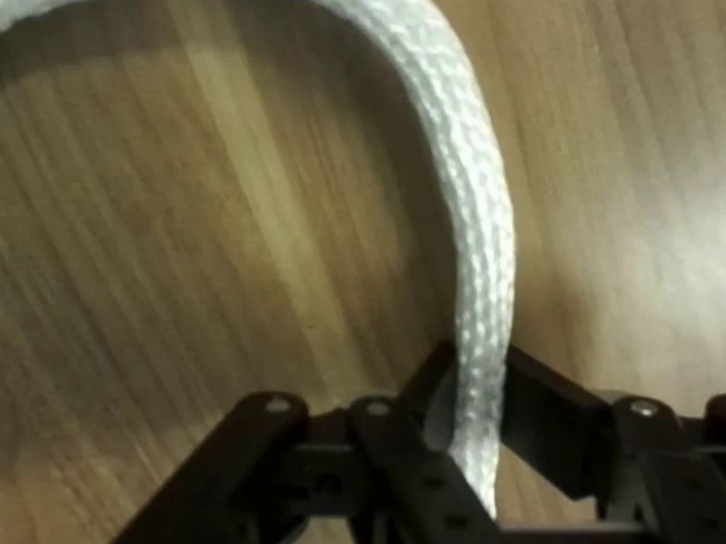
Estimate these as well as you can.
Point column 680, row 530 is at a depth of 8.5 centimeters.
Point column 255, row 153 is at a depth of 15.3 centimeters.
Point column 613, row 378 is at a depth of 16.9 centimeters.
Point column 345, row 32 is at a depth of 14.6 centimeters.
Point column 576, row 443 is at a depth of 11.6 centimeters.
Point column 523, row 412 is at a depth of 14.1 centimeters.
